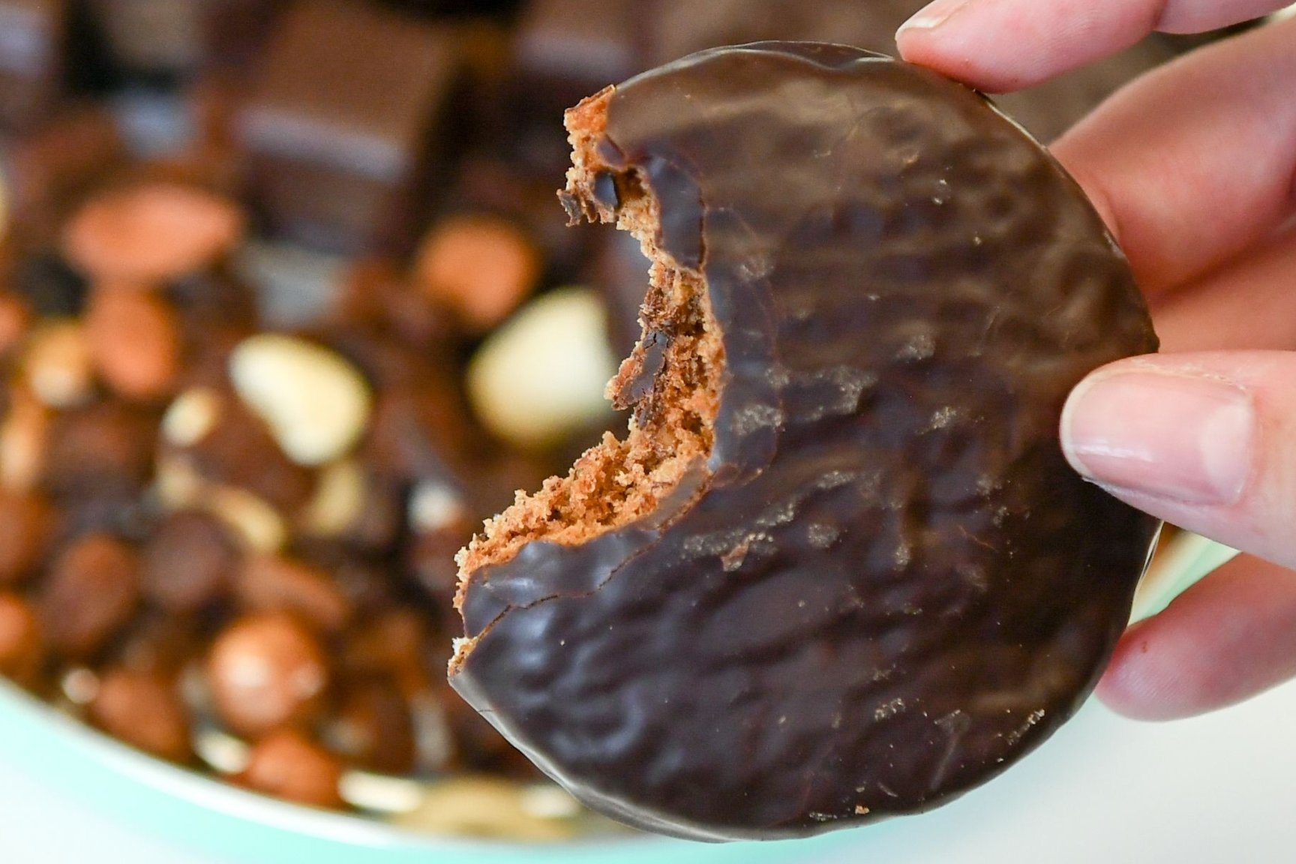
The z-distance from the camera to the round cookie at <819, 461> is 5.2 inches.
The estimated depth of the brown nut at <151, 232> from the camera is 9.5 inches.
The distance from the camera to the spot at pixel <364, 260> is 9.8 inches.
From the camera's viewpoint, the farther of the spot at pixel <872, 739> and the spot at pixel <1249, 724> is the spot at pixel <1249, 724>.
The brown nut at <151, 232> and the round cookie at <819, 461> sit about 5.8 inches from each other.
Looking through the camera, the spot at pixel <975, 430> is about 5.2 inches away.
